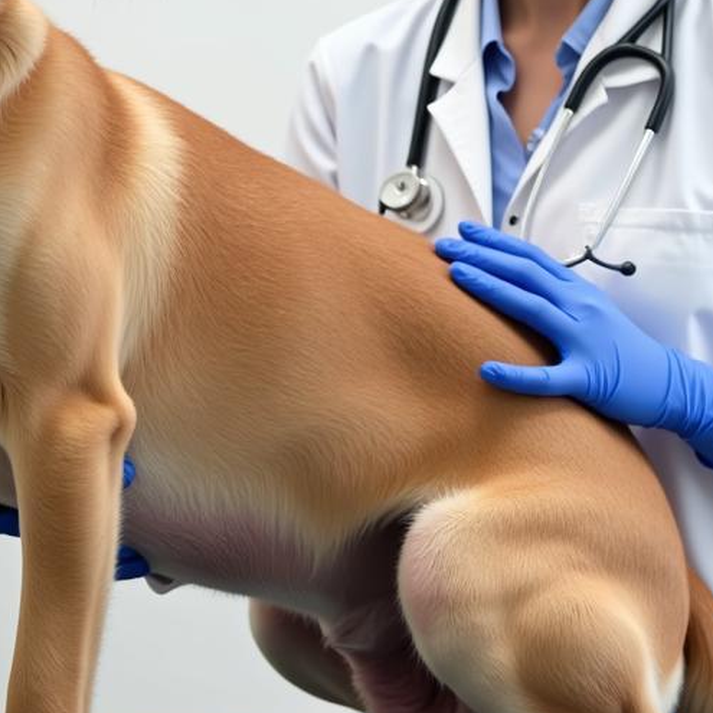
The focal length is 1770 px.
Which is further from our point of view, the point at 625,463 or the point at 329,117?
the point at 329,117

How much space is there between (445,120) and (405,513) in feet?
1.82

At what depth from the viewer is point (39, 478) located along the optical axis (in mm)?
1260

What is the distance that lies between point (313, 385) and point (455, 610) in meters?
0.21

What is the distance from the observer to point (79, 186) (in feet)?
4.29

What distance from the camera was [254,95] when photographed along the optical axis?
9.91ft

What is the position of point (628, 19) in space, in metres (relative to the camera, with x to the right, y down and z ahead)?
(0.28, -0.35, 1.84)

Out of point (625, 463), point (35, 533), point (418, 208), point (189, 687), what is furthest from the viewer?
point (189, 687)

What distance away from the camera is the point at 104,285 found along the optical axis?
4.25 feet

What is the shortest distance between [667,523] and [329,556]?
0.29 meters

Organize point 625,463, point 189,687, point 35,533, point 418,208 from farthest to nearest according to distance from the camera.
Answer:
point 189,687 → point 418,208 → point 625,463 → point 35,533

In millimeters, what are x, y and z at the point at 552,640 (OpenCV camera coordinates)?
(151, 218, 1373)

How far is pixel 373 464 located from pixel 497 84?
0.63 meters

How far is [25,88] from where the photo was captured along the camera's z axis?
130cm

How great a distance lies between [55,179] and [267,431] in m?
0.28

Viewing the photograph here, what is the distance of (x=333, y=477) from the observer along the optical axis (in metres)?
1.44

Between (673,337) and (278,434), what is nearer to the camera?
(278,434)

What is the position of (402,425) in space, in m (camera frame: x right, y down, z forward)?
(0.04, 0.06, 1.45)

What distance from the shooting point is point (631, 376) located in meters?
1.57

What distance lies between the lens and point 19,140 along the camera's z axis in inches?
50.1

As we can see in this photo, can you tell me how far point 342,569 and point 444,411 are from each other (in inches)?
6.5

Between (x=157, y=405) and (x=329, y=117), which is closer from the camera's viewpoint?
(x=157, y=405)

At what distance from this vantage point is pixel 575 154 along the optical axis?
5.95 ft
